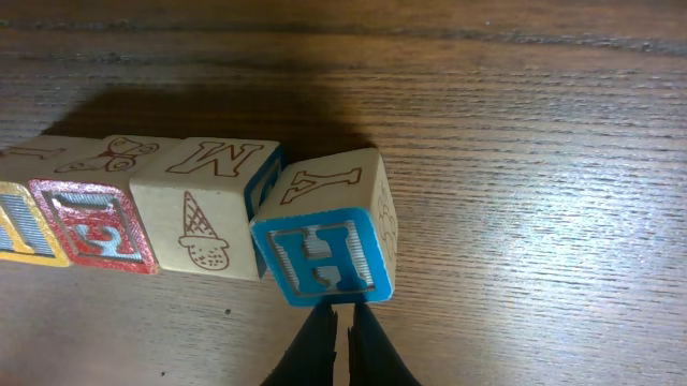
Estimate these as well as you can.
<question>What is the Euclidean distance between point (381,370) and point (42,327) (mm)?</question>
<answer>roughly 216 mm</answer>
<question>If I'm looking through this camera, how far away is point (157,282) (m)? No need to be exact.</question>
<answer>roughly 0.15 m</answer>
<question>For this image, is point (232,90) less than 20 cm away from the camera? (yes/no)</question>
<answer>yes</answer>
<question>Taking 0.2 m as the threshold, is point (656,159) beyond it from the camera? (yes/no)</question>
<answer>no</answer>
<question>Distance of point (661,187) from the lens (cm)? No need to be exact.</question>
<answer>roughly 9 cm</answer>
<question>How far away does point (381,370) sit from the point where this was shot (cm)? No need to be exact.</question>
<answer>roughly 6 cm</answer>
